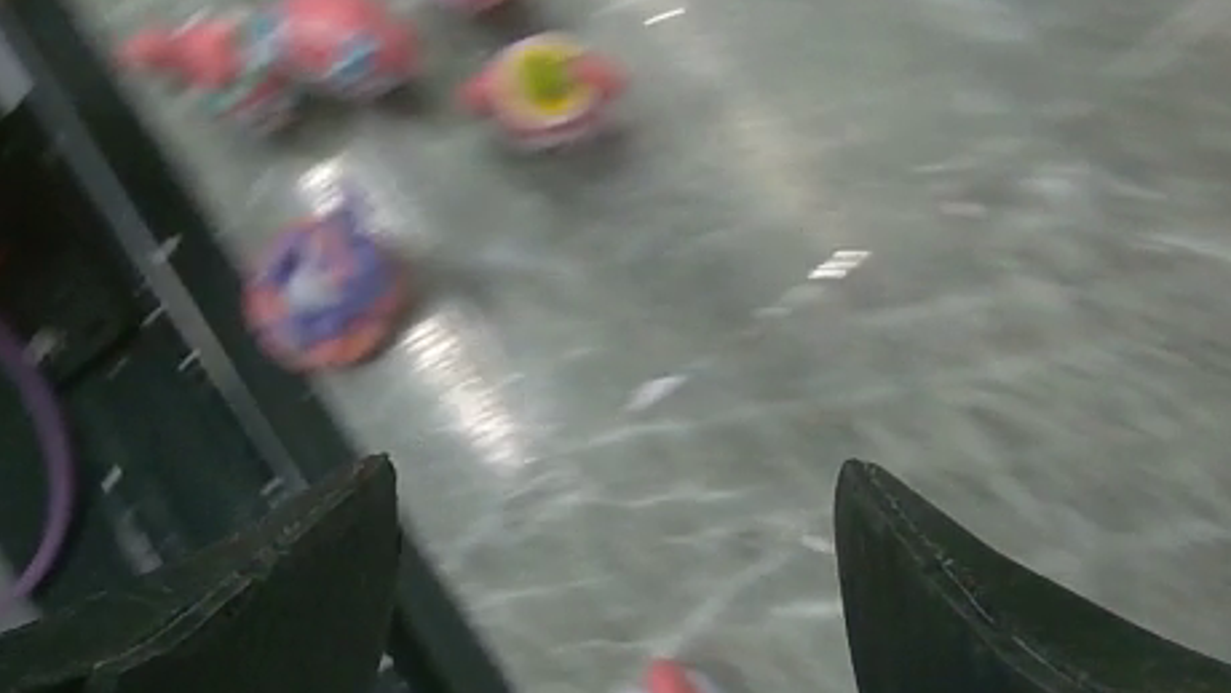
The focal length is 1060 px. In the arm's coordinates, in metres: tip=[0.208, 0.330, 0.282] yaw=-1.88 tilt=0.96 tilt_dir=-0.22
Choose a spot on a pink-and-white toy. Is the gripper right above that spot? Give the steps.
Pink-and-white toy: pixel (552, 92)
Spot straight below the gripper: (731, 453)
Offset right in the image ≈ -0.061 m
Offset up in the image ≈ 0.129 m
Image right, in the arm's axes = (cos(yaw), sin(yaw)) = (cos(-1.88), sin(-1.88)) = (-0.304, -0.953)
Image up, in the arm's axes = (-sin(yaw), cos(yaw)) = (0.953, -0.304)
Move = offset right · image right + offset up · image up = -0.061 · (-0.304, -0.953) + 0.129 · (0.953, -0.304) = (0.141, 0.019) m
New position = tip + move = (0.208, 0.330) + (0.141, 0.019) = (0.349, 0.349) m
Length of the move = √(0.141² + 0.019²) = 0.142 m
Lined up (within 0.02 m)? 0.142 ≥ 0.02, so no
